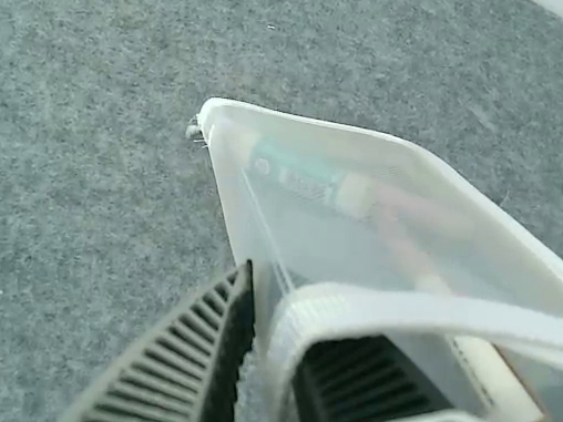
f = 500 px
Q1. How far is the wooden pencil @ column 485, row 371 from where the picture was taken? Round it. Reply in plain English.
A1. Seen from the camera, the wooden pencil @ column 485, row 371 lies at a depth of 4 inches.

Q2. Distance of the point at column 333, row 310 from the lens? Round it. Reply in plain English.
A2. The distance from the camera to the point at column 333, row 310 is 4 inches.

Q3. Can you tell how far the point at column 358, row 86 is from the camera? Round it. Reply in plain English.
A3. Measured from the camera, the point at column 358, row 86 is 12 inches away.

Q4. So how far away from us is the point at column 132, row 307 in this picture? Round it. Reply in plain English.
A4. The camera is separated from the point at column 132, row 307 by 9 inches.

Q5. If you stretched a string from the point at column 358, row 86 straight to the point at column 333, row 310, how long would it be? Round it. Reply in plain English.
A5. Straight-line distance, the point at column 358, row 86 to the point at column 333, row 310: 9 inches.

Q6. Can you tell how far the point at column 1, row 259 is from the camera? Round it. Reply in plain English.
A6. The estimated depth of the point at column 1, row 259 from the camera is 9 inches.

